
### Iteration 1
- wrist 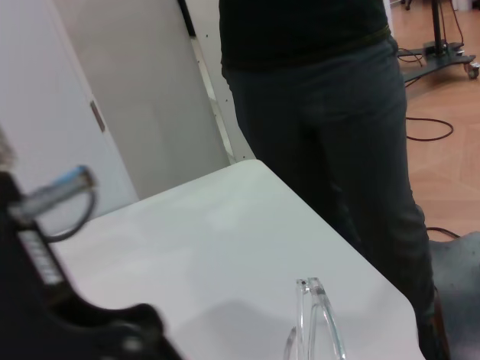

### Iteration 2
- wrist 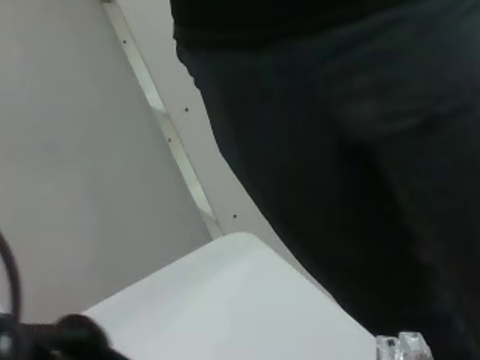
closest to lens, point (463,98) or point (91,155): Point (463,98)
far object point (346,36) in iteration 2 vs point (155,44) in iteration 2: Point (155,44) in iteration 2
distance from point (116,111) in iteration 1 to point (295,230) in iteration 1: 1200 mm
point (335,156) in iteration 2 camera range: 945 mm
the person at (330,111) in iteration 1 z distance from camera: 846 mm
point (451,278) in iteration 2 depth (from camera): 967 mm
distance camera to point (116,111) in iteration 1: 1568 mm
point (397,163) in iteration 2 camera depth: 912 mm
